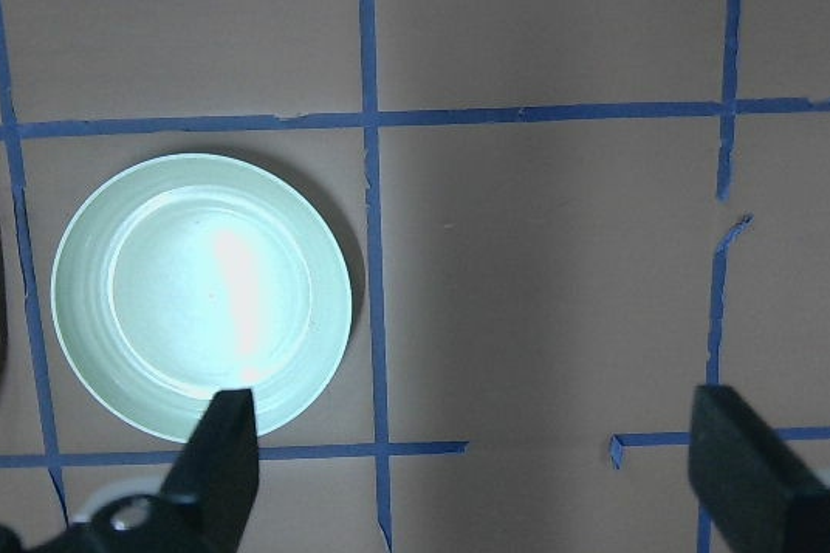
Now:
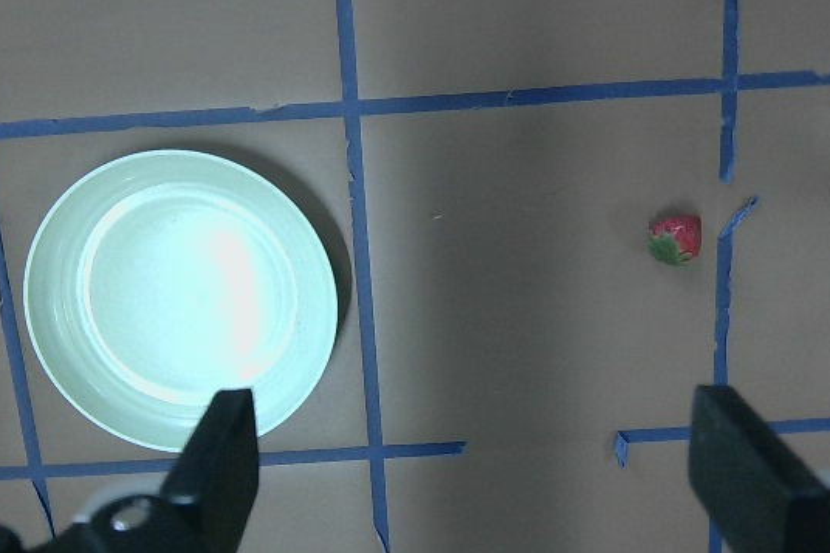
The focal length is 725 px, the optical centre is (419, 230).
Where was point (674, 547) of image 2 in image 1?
[664, 548]
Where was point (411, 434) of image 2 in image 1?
[416, 432]
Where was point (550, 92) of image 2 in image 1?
[559, 110]
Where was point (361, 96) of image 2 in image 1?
[380, 108]
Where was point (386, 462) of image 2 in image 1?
[391, 459]
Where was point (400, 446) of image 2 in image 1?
[405, 444]
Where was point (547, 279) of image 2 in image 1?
[551, 287]
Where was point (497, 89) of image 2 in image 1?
[510, 105]
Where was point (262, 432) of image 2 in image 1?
[271, 429]
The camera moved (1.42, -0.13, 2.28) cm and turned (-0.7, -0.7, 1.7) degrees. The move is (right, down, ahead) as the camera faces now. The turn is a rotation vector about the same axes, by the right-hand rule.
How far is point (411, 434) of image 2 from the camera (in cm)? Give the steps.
Match in image 1: (416, 432)
Lens distortion: small
Corrected for the turn = (416, 432) rotated by (0.7, 0.7, -1.7) degrees = (431, 422)
Disparity in x = 431 - 411 = 20 px
Pixels from centre = 431 - 419 = 12 px
Depth = (focal length * move right - pixels from centre * move ahead) / disparity = (725 * 1.42 - 12 * 2.28) / 20 = (1029.5 - 27.36) / 20 = 1002.14 / 20 = 50.1 cm
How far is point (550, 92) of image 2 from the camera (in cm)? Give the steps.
Match in image 1: (559, 110)
Lens distortion: small
Corrected for the turn = (559, 110) rotated by (0.7, 0.7, -1.7) degrees = (565, 96)
Disparity in x = 565 - 550 = 15 px
Pixels from centre = 565 - 419 = 146 px
Depth = (focal length * move right - pixels from centre * move ahead) / disparity = (725 * 1.42 - 146 * 2.28) / 15 = (1029.5 - 332.88) / 15 = 696.62 / 15 = 46.4 cm
